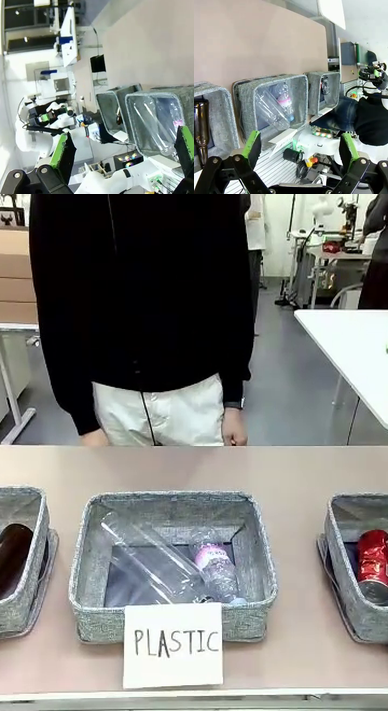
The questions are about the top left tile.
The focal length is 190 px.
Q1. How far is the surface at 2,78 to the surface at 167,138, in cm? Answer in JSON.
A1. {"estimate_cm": 539.2}

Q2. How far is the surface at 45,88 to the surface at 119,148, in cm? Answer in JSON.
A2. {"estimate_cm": 278.2}

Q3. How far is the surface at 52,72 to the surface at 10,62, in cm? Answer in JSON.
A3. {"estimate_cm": 129.6}

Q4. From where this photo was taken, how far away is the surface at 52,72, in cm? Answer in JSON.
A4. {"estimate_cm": 533.2}

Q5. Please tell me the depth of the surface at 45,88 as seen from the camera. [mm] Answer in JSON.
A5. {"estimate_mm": 5341}

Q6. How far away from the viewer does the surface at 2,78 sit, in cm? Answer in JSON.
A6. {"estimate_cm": 506.8}

